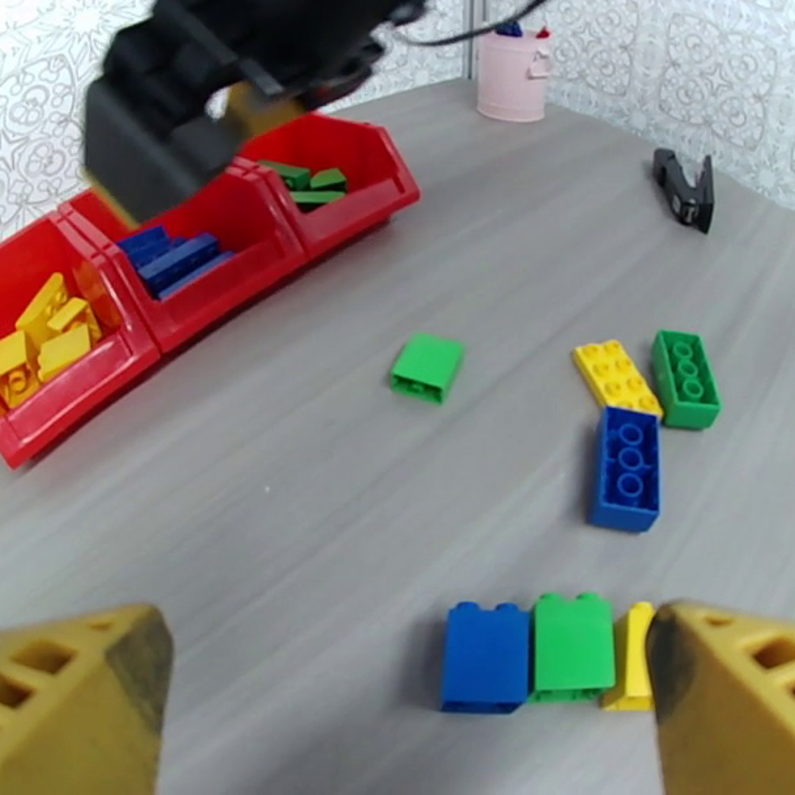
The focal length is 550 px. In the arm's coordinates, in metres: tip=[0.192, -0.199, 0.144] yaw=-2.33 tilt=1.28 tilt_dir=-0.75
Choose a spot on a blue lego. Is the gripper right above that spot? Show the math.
Blue lego: at (489, 641)
Spot straight below the gripper: (406, 742)
Error right in the picture ~ 0.032 m
Error up in the picture ~ 0.036 m
Picture right, in the arm's axes = (cos(yaw), sin(yaw)) = (cos(-2.33), sin(-2.33)) = (-0.688, -0.725)
Picture up, in the arm's axes = (-sin(yaw), cos(yaw)) = (0.725, -0.688)
Move = error right * picture right + error up * picture up = 0.032 * (-0.688, -0.725) + 0.036 * (0.725, -0.688) = (0.004, -0.048) m
Target = tip + move = (0.192, -0.199) + (0.004, -0.048) = (0.196, -0.247) m
Distance to move = sqrt(0.004**2 + (-0.048)**2) = 0.048 m
Lined up (within 0.02 m)? 0.048 >= 0.02, so no
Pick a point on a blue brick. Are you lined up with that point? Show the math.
Blue brick: at (173, 288)
Spot straight below the gripper: (406, 742)
Error right in the picture ~ -0.153 m
Error up in the picture ~ 0.257 m
Picture right, in the arm's axes = (cos(yaw), sin(yaw)) = (cos(-2.33), sin(-2.33)) = (-0.688, -0.725)
Picture up, in the arm's axes = (-sin(yaw), cos(yaw)) = (0.725, -0.688)
Move = error right * picture right + error up * picture up = -0.153 * (-0.688, -0.725) + 0.257 * (0.725, -0.688) = (0.292, -0.066) m
Target = tip + move = (0.192, -0.199) + (0.292, -0.066) = (0.484, -0.265) m
Distance to move = sqrt(0.292**2 + (-0.066)**2) = 0.299 m
Lined up (within 0.02 m)? 0.299 >= 0.02, so no
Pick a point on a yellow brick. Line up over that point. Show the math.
Yellow brick: at (606, 365)
Spot straight below the gripper: (406, 742)
Error right in the picture ~ 0.123 m
Error up in the picture ~ 0.201 m
Picture right, in the arm's axes = (cos(yaw), sin(yaw)) = (cos(-2.33), sin(-2.33)) = (-0.688, -0.725)
Picture up, in the arm's axes = (-sin(yaw), cos(yaw)) = (0.725, -0.688)
Move = error right * picture right + error up * picture up = 0.123 * (-0.688, -0.725) + 0.201 * (0.725, -0.688) = (0.061, -0.227) m
Target = tip + move = (0.192, -0.199) + (0.061, -0.227) = (0.253, -0.426) m
Distance to move = sqrt(0.061**2 + (-0.227)**2) = 0.235 m
Lined up before moving (within 0.02 m)? 0.235 >= 0.02, so no
